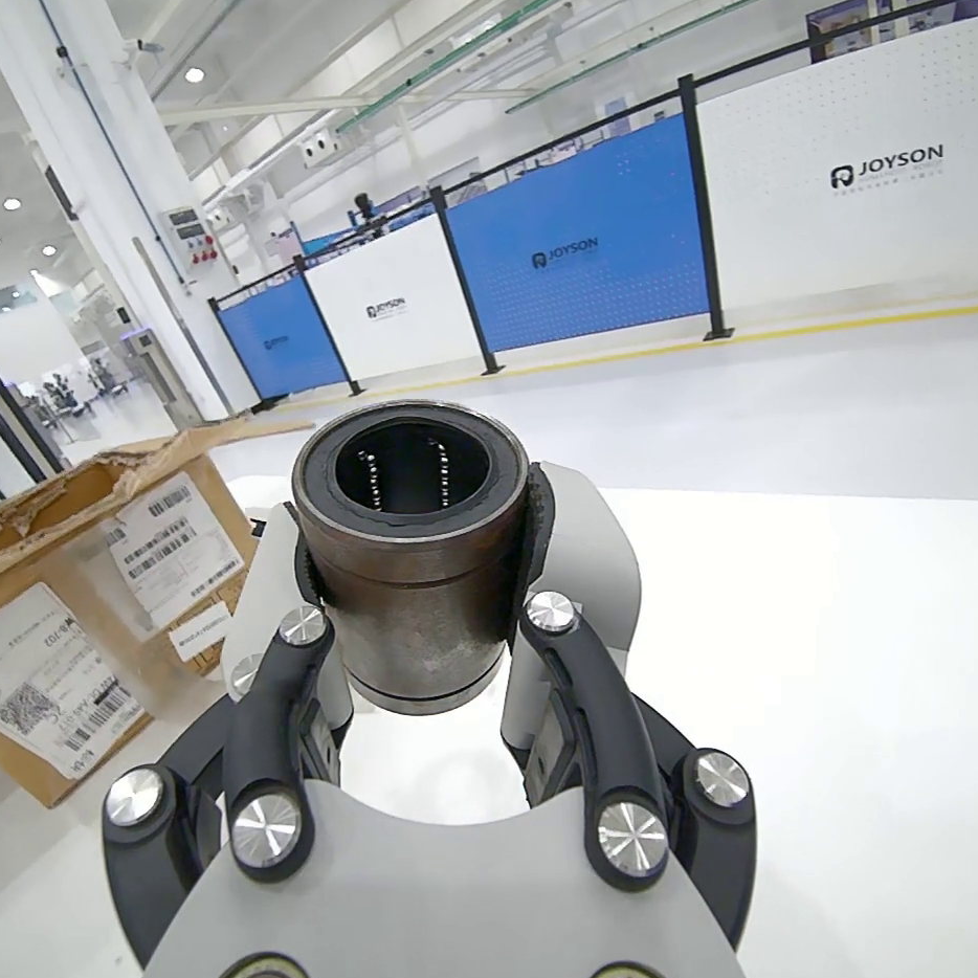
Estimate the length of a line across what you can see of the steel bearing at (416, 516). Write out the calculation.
Physical size ≈ 7.4 cm
Edges: (416, 401), (416, 713)
Size in pixels = 713 − 401 = 312 px
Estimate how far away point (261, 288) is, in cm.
458.2
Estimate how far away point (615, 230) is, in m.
2.698
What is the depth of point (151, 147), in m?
4.084
